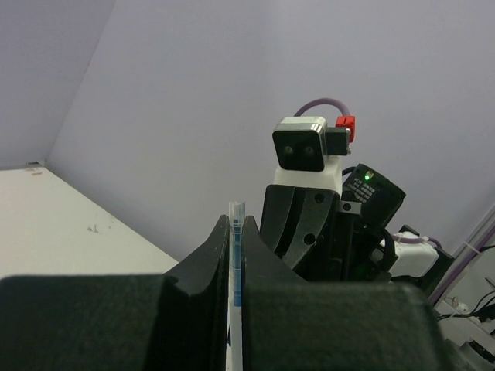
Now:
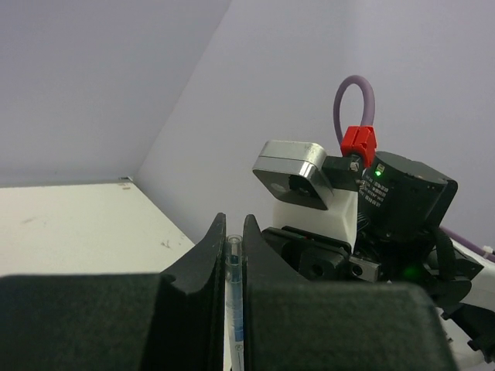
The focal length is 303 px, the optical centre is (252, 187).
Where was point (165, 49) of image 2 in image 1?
[61, 6]
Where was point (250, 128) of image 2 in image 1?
[174, 96]
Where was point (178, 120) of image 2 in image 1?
[90, 92]
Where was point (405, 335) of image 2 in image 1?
on the gripper
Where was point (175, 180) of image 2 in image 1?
[96, 160]
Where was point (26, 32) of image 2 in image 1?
out of view
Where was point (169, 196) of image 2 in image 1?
[92, 179]
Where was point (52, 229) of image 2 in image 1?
out of view
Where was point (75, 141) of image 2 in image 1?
out of view
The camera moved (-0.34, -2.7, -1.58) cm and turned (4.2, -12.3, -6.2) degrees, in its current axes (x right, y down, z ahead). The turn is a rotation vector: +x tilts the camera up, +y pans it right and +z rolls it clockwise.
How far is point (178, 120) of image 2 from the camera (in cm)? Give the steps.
Same point in image 1: (90, 92)
Lens distortion: small
Corrected for the turn = (90, 92) rotated by (-4.2, 12.3, 6.2) degrees = (177, 111)
Shift in y = 111 − 120 = -9 px, too small to triangulate
Estimated depth ≈ 92.6 cm
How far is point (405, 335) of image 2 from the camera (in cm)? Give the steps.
Same point in image 1: it moves with the camera, so can't triangulate
Estimated depth ≈ 3.1 cm
